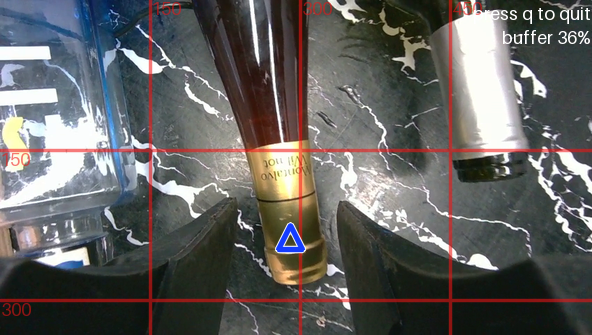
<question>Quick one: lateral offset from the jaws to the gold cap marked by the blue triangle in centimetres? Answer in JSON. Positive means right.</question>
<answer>{"right_cm": 0.2}</answer>
